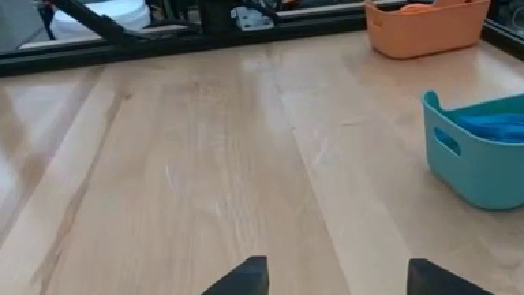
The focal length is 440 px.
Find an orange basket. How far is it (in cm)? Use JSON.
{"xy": [422, 29], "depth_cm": 55.6}
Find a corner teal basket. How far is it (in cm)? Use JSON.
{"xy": [504, 175], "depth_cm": 28.6}
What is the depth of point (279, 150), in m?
0.406
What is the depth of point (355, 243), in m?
0.297
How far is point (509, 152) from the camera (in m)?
0.271
